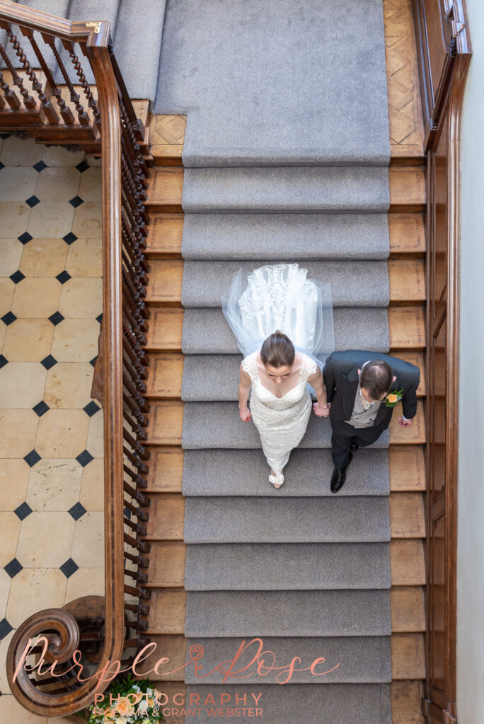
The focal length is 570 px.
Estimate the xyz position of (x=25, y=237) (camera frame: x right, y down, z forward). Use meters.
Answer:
(-2.24, -1.29, 5.92)

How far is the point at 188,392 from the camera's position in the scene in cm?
447

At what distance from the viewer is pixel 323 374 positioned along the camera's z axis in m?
3.63

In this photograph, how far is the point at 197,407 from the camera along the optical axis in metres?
4.53

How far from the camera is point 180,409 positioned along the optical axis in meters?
4.56

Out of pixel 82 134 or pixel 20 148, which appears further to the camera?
pixel 20 148

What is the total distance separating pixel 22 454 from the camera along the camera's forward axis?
208 inches

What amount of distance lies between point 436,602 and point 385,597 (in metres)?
0.42

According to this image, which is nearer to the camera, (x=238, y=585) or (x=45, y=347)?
(x=238, y=585)

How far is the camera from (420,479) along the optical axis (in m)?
4.36

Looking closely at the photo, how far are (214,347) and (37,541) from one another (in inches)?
93.3

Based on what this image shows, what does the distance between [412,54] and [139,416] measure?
12.5 ft

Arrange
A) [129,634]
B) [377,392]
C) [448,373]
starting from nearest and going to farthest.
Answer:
1. [377,392]
2. [448,373]
3. [129,634]

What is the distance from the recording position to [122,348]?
12.2 ft

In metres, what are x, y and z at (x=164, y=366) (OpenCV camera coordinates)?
(-0.62, 0.04, 4.59)

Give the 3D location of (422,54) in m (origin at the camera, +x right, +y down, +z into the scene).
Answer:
(1.46, -2.48, 4.62)

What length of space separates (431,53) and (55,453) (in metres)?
4.57

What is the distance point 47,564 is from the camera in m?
4.95

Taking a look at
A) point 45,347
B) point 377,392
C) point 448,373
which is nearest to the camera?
point 377,392

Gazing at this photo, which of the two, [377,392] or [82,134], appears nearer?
[377,392]

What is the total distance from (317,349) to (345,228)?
109 centimetres

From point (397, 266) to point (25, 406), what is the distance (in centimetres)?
359

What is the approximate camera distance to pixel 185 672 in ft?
14.1
